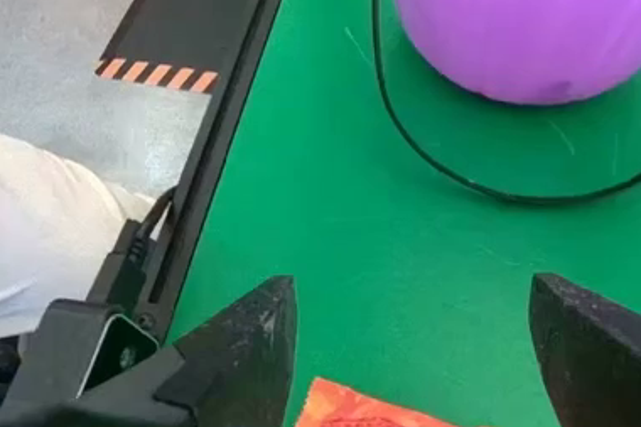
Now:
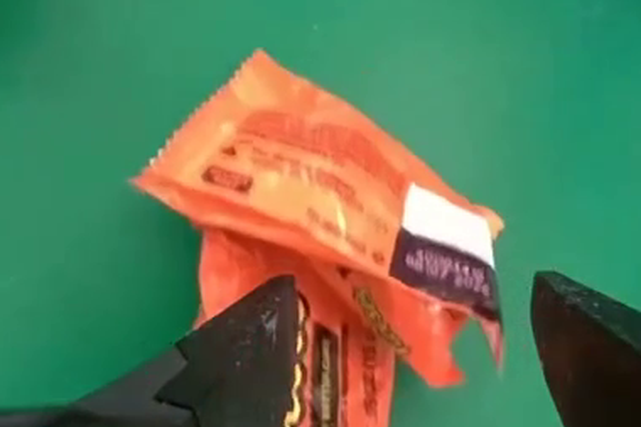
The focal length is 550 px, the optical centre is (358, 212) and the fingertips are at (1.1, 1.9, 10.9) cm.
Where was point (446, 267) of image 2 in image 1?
out of view
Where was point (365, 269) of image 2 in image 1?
out of view
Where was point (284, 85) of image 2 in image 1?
[336, 396]
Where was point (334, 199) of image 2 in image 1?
out of view
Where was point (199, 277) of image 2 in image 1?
out of view
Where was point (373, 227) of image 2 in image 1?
out of view
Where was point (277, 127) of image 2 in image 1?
out of view
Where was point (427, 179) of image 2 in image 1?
out of view
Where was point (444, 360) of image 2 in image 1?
out of view
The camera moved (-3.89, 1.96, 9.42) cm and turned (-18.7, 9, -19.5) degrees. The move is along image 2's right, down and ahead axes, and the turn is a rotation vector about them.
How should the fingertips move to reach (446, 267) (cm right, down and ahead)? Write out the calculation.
In image 1: out of view, so can't triangulate
Estimated depth ≈ 11.7 cm
Right of the camera = (x − centre x) × depth ÷ focal length = (446 − 358) × 11.7 ÷ 550 = 1.9 cm
Down from the camera = (y − centre y) × depth ÷ focal length = (267 − 212) × 11.7 ÷ 550 = 1.2 cm
From the fingertips = (right, down, depth) − fingertips = (1.9, 1.2, 11.7) − (1.1, 1.9, 10.9) = (0.8, -0.7, 0.8) cm
Is that point where the fingertips would close? maybe
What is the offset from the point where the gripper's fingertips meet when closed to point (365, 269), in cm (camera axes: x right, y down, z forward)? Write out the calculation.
In image 1: out of view, so can't triangulate
Estimated depth ≈ 10.9 cm
Right of the camera = (x − centre x) × depth ÷ focal length = (365 − 358) × 10.9 ÷ 550 = 0.1 cm
Down from the camera = (y − centre y) × depth ÷ focal length = (269 − 212) × 10.9 ÷ 550 = 1.1 cm
From the fingertips = (right, down, depth) − fingertips = (0.1, 1.1, 10.9) − (1.1, 1.9, 10.9) = (-1.0, -0.8, 0.0) cm
Is that point where the fingertips would close? yes
